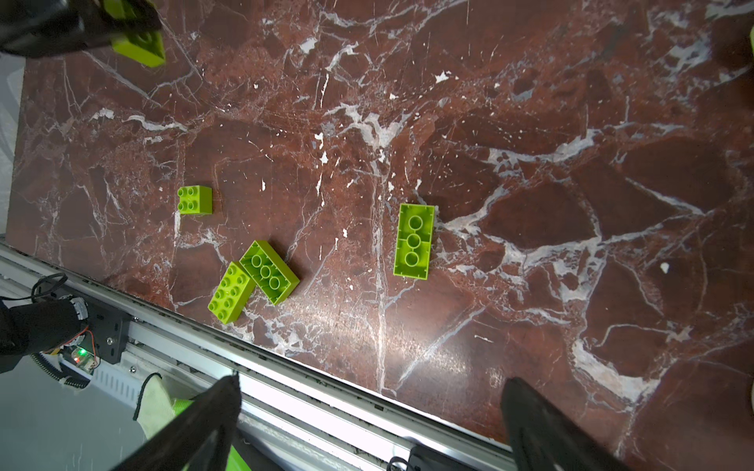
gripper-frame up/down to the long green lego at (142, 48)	Up: 12 cm.
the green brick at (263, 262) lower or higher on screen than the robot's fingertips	Higher.
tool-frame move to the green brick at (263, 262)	Left: 11 cm, down: 7 cm, forward: 19 cm.
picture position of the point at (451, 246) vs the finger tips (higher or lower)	Higher.
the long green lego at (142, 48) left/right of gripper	Left.
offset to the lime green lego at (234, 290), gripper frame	Left: 15 cm, down: 10 cm, forward: 19 cm.
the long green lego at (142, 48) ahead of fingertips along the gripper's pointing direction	21 cm.
